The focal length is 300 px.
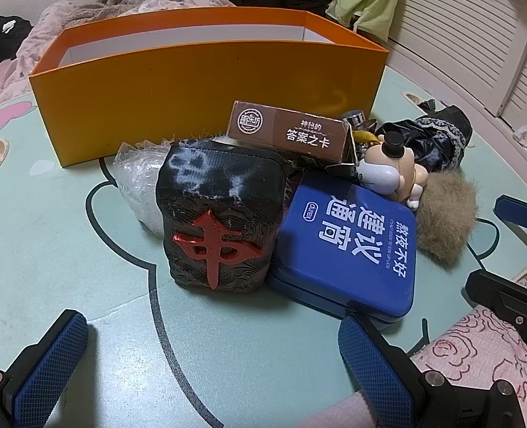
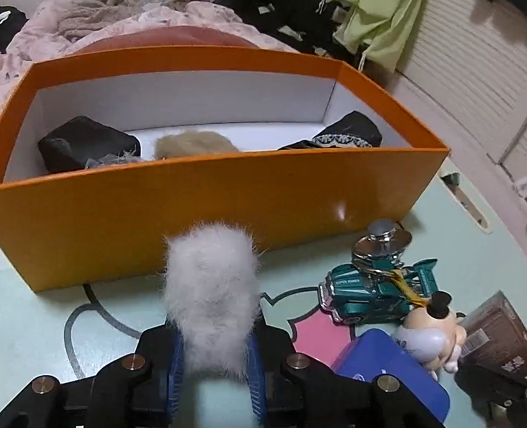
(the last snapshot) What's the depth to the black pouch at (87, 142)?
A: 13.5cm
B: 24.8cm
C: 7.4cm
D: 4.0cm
A
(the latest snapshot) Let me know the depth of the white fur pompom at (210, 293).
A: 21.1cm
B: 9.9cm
B
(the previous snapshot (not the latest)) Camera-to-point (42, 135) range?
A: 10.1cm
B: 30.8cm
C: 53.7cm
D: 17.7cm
D
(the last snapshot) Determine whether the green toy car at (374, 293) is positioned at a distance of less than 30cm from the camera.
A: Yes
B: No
A
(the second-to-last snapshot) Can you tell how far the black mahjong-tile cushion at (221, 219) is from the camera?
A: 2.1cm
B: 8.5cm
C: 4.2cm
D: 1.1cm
B
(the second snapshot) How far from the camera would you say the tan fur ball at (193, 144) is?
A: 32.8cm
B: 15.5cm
B
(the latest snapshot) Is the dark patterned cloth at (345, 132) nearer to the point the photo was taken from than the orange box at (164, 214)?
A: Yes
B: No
B
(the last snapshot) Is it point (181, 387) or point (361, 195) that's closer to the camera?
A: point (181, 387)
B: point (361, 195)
A
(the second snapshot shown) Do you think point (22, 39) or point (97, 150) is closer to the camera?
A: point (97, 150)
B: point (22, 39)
A
